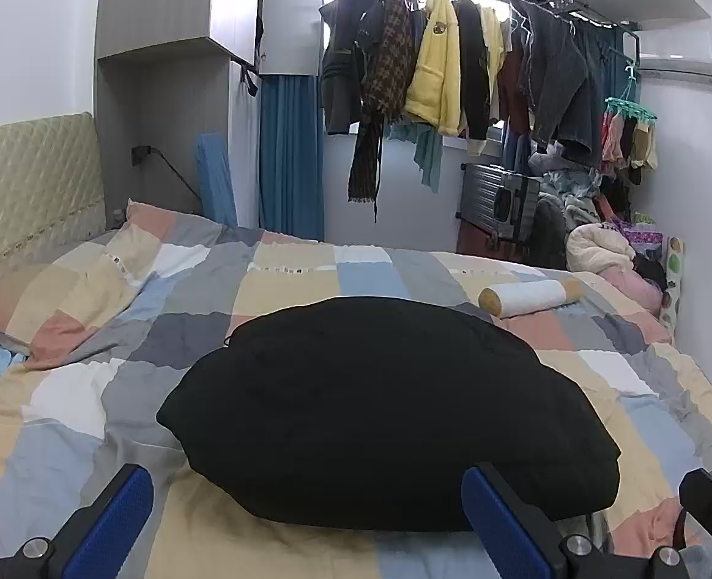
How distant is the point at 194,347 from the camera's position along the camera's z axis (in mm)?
625

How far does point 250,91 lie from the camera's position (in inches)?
63.57

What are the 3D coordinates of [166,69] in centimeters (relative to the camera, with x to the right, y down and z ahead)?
(-79.0, -104.1, 133.5)

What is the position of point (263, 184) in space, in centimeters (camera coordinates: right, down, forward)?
(-57.0, -68.6, 230.7)

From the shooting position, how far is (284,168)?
2288 mm

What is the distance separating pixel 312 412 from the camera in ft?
1.08

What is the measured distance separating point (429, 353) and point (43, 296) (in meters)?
0.78

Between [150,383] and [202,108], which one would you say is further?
[202,108]

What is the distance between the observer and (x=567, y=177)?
6.672 feet

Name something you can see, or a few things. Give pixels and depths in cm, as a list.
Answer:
- checked bedspread (252,565): 28.4 cm
- suitcase (498,199): 204.9 cm
- black garment (386,412): 33.5 cm
- white rolled bolster (528,296): 87.2 cm

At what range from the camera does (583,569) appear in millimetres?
52

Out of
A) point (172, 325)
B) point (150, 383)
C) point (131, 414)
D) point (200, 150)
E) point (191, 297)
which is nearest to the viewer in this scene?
point (131, 414)

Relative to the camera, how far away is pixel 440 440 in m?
0.32

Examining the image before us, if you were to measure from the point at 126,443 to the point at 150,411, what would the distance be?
73 millimetres

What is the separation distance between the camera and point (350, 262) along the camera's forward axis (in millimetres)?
1074

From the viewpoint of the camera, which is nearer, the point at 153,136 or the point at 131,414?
the point at 131,414

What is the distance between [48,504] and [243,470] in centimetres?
28.2

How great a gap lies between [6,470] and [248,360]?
0.40 meters
